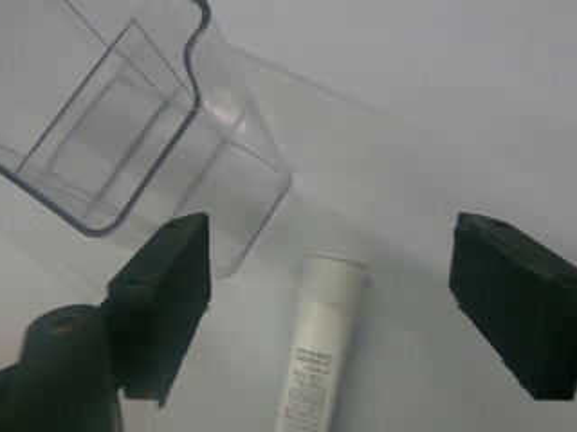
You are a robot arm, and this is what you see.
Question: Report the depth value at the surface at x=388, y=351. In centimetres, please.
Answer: Approximately 15 cm.

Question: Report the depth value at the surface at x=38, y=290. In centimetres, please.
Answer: Approximately 20 cm.

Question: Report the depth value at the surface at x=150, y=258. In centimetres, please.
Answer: Approximately 8 cm.

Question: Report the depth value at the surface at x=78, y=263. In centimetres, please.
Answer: Approximately 19 cm.

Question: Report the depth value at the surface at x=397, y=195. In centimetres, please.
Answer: Approximately 17 cm.

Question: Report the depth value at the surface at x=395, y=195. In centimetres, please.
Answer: Approximately 17 cm.

